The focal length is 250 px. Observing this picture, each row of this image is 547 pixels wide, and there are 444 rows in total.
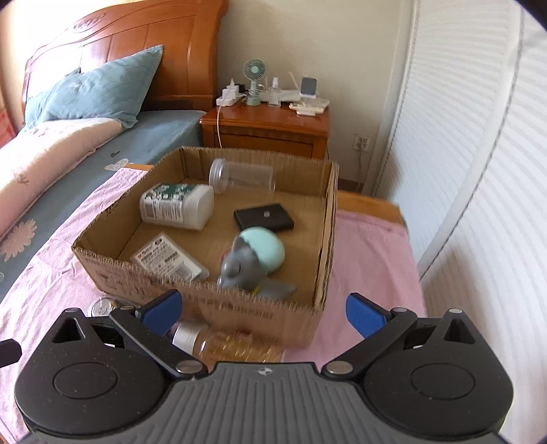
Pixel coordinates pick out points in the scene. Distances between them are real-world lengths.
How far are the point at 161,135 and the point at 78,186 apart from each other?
1.161 ft

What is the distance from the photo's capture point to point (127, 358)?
0.06 m

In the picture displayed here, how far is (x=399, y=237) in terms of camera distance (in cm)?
34.3

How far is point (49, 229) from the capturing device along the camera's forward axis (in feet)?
1.46

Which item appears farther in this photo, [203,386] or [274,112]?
[274,112]

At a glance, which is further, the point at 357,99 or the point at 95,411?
the point at 357,99

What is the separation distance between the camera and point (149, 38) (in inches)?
32.72

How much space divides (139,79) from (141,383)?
3.805 feet

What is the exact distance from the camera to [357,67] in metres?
0.93

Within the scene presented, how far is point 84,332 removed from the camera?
0.209 ft

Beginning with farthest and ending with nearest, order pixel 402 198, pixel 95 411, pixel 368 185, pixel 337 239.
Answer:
pixel 368 185 → pixel 402 198 → pixel 337 239 → pixel 95 411

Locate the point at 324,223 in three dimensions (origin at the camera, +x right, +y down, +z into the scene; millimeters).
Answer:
(75, -14, 319)

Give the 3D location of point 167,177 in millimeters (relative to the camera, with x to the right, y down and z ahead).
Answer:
(-152, -88, 366)

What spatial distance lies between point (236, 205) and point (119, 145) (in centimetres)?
67.0

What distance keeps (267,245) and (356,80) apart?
1097 mm

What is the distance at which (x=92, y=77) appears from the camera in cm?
78.7

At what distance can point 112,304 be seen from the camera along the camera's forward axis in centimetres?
23.5

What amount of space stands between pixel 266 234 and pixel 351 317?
169 millimetres

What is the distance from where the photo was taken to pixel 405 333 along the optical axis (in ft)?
0.24

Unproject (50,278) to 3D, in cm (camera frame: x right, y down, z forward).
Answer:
(-30.8, 6.3, 26.2)

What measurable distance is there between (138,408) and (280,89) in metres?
1.15

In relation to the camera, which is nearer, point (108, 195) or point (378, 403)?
point (378, 403)

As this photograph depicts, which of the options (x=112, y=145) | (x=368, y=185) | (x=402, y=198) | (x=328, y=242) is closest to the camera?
(x=328, y=242)
